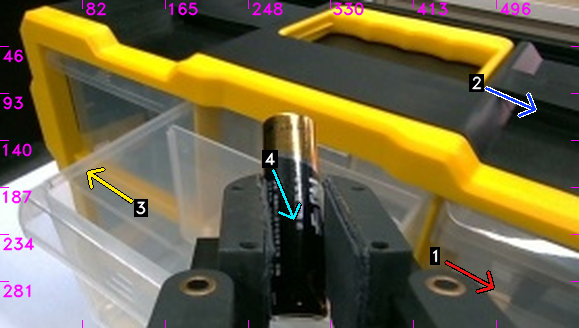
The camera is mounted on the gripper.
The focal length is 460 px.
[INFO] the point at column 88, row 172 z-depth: 17.4 cm.
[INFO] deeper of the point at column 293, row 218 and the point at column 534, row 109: The point at column 534, row 109.
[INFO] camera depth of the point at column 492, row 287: 18.1 cm.
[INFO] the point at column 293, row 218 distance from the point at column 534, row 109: 13.7 cm.
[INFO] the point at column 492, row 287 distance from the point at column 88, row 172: 16.5 cm.
